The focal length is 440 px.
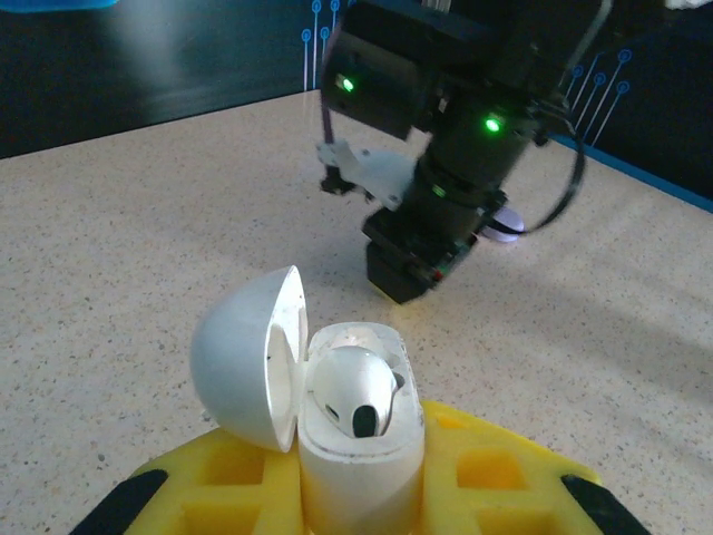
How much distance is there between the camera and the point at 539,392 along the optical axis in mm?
334

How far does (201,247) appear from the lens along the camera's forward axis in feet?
1.36

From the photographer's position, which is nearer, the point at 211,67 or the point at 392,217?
the point at 392,217

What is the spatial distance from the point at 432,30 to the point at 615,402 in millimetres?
302

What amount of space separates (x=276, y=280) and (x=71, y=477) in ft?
0.87

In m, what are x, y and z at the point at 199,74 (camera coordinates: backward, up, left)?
(-0.592, 0.265, 0.215)

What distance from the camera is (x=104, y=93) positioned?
0.52 metres

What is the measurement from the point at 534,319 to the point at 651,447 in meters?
0.13

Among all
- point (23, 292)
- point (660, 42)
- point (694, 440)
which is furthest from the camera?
point (660, 42)

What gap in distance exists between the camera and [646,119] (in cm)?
63.5

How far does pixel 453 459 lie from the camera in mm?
65

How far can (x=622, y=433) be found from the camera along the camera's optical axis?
316 millimetres

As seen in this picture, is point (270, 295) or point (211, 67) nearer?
point (270, 295)

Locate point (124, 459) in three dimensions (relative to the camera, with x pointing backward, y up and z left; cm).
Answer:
(-26.5, -11.9, 14.3)

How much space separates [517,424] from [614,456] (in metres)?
0.07

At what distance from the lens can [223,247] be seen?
417 millimetres

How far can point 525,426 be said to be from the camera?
0.31m

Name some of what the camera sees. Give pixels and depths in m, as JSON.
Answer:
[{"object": "charging case", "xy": [354, 461], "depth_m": 0.060}]
